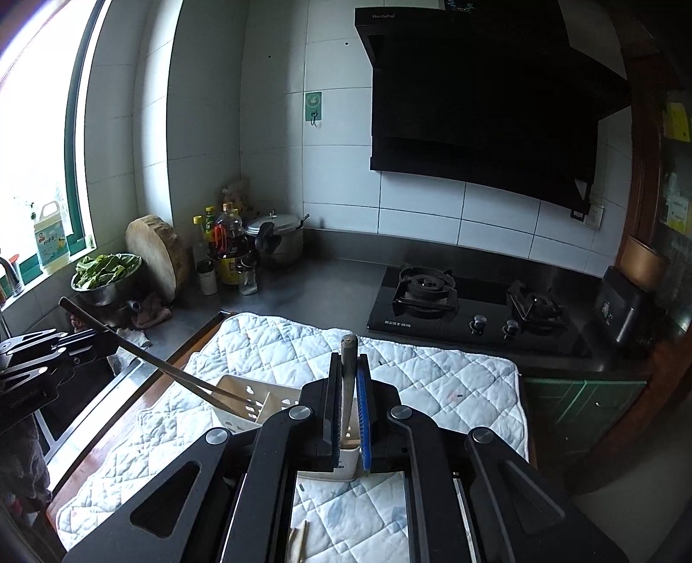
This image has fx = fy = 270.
Of the two, the spot at x=131, y=230 and the spot at x=332, y=167, which one is farther back?
[a] the spot at x=131, y=230
[b] the spot at x=332, y=167
b
What's the camera's distance to the spot at x=451, y=202?
[a] 1570 mm
[b] 2670 mm
[c] 924 mm
[d] 4540 mm
c
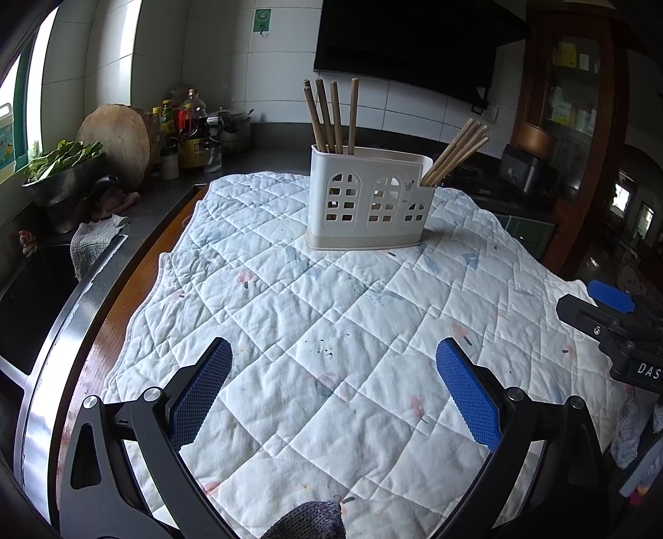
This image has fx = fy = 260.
Of the two, the spot at x=372, y=79 and the spot at x=426, y=427, which one is farther back?
[a] the spot at x=426, y=427
[b] the spot at x=372, y=79
b
What's the camera's distance to the spot at x=381, y=94?
[a] 991 mm
[b] 4383 mm
[c] 2084 mm
[d] 9219 mm
a
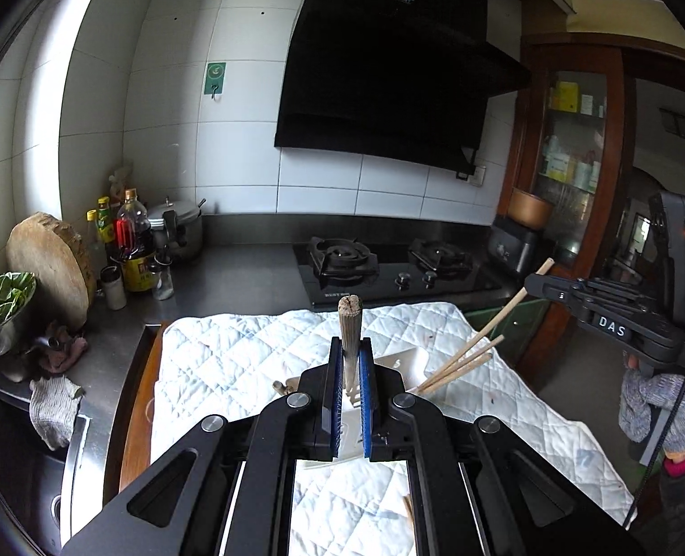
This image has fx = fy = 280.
Of the two, the spot at x=145, y=391 and the spot at x=328, y=314, which one is farther back?
[a] the spot at x=145, y=391
[b] the spot at x=328, y=314
b
What's the camera's distance to the spot at x=559, y=237?
[a] 1065 mm
[b] 1728 mm
[c] 656 mm
[d] 404 mm
a
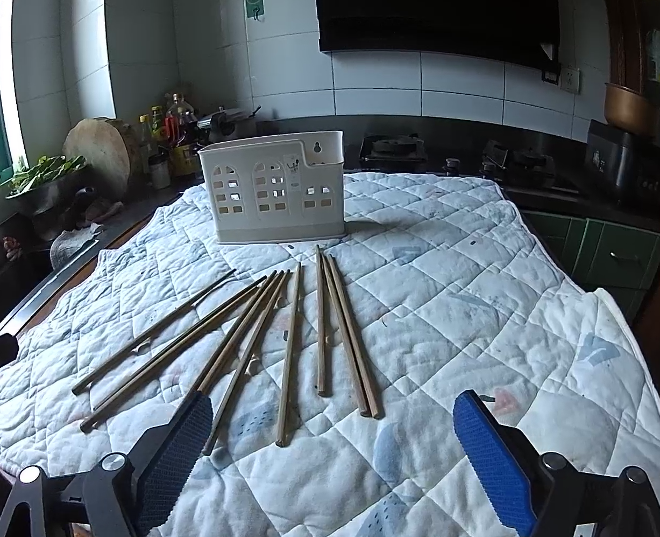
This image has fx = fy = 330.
Of the two, the spot at x=506, y=132 and the spot at x=110, y=315, which one is farther back?
[a] the spot at x=110, y=315
[b] the spot at x=506, y=132
b
What's the camera's distance to the spot at x=295, y=75?
[a] 582 mm
[b] 1136 mm
[c] 2216 mm
b
